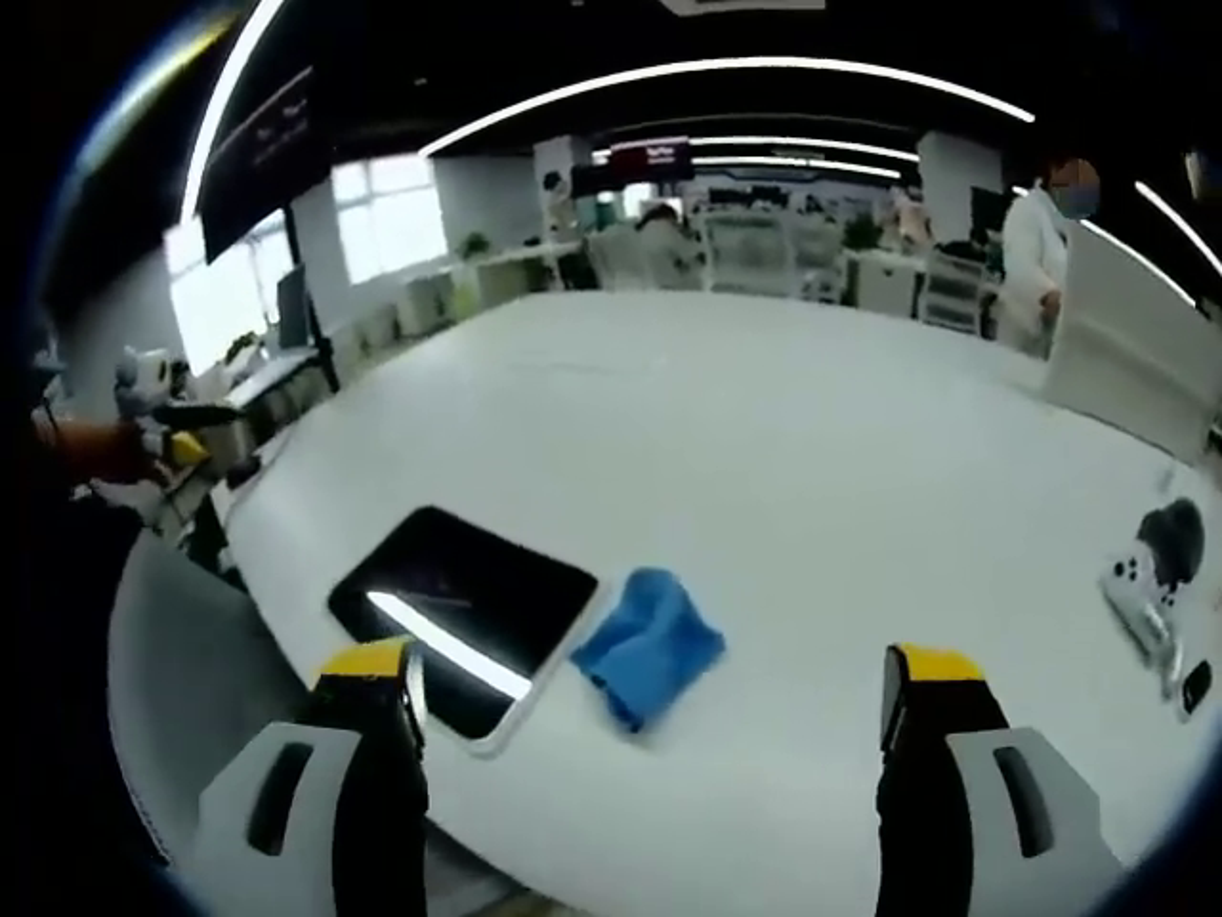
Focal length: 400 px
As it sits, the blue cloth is 34 millimeters tall.
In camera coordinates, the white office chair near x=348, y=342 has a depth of 3912 millimeters.
